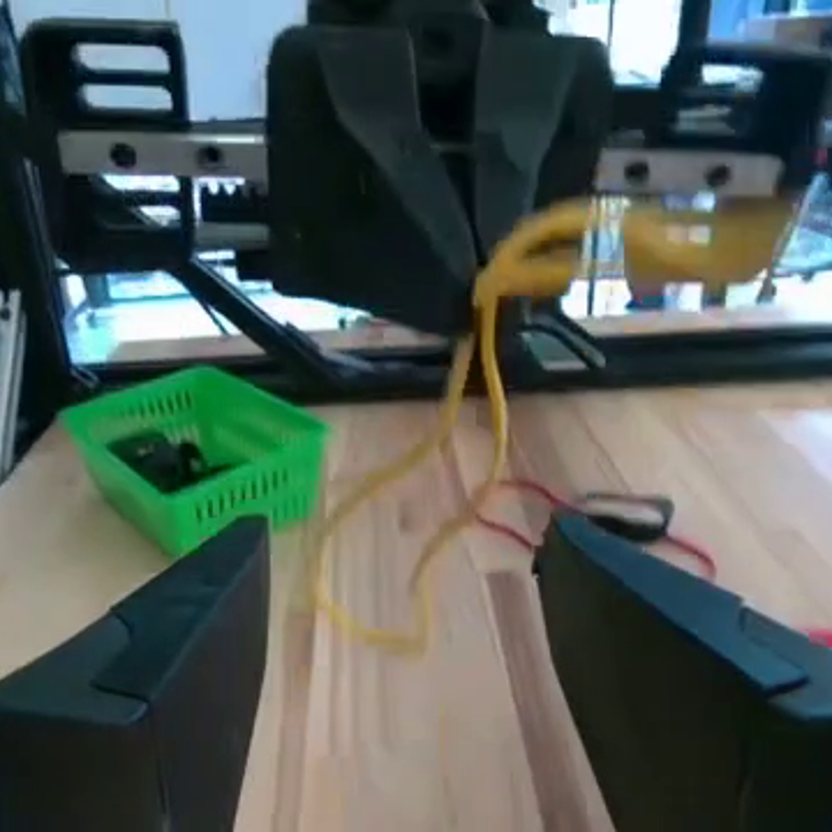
<question>Do you know how far the fingertips are from the green basket located at (243, 431) in cm? Just the number.</question>
<answer>40.8</answer>
